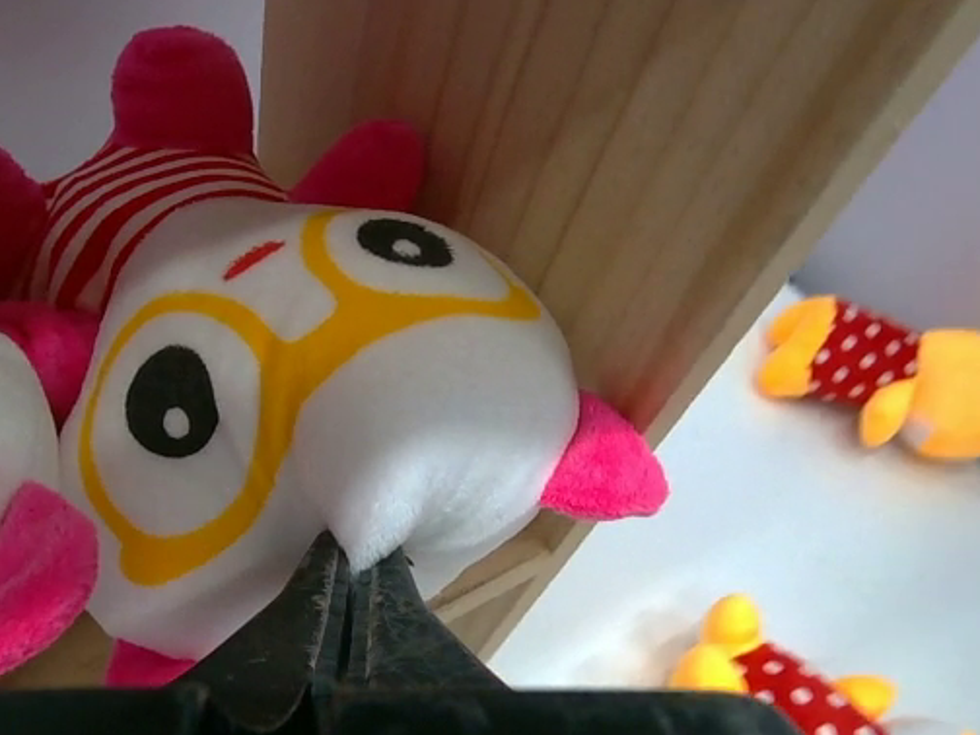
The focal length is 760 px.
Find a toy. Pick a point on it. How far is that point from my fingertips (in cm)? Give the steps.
Where the fingertips would meet: at (360, 550), depth ~ 14.9 cm
Toy: at (932, 389), depth ~ 54.6 cm
Forward = object depth - fingertip depth = 54.6 - 14.9 = 39.7 cm
Right of the fingertips ~ 39.9 cm
Down from the fingertips ~ -7.3 cm
Total distance = sqrt(forward**2 + right**2 + down**2) = sqrt(39.7**2 + 39.9**2 + (-7.3)**2) = 56.8 cm
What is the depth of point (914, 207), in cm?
62.9
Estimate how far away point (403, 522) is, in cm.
12.4
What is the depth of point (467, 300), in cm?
14.3
